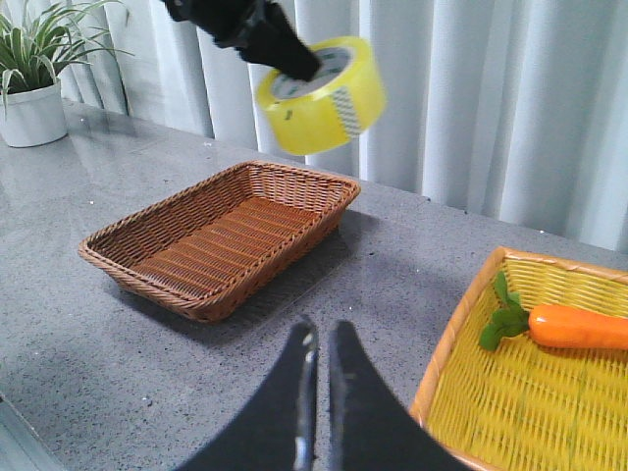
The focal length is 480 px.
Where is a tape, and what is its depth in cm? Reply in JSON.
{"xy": [315, 117], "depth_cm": 38.8}
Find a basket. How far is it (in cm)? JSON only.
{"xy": [522, 406], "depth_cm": 42.7}
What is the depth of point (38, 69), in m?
1.09
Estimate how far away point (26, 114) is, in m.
1.11
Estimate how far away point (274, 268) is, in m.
0.60
